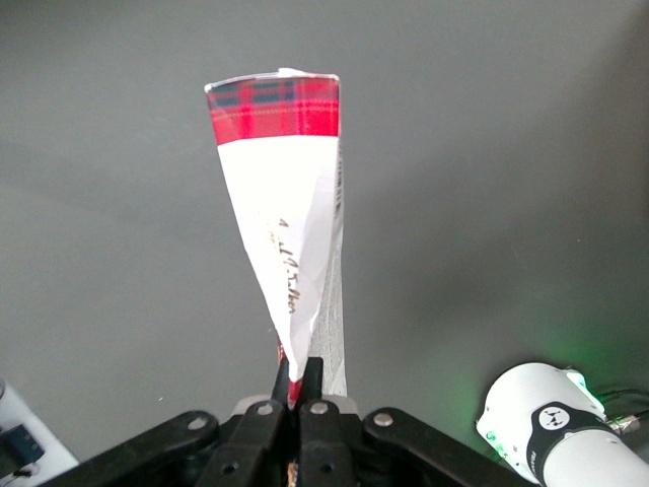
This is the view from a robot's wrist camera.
Depth of the box at (279, 203) from the viewer? (in millimetres) Return JSON.
Answer:
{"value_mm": 127}
the depth at the point at (169, 413)? (in millimetres) Return JSON.
Answer:
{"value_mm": 633}
What's the depth of the point at (423, 133) in this frame? (in millimetres) Return JSON.
Answer:
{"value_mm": 548}
Report the point-to-point distance between the box at (279, 203) and the point at (169, 413). (in millimetres) Return JSON.
Answer:
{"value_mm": 627}
How far away does the point at (351, 216) sit from the point where this was shot? (in millimetres) Return JSON.
Answer:
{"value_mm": 570}
Need depth of the point at (432, 122) from the camera. (in millimetres) Return JSON.
Answer:
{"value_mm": 545}
Let me know the depth of the point at (631, 58). (in millimetres) Return JSON.
Answer:
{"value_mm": 536}
What is the distance between the camera and the point at (536, 156)? (in millimetres) Return JSON.
Answer:
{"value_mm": 561}
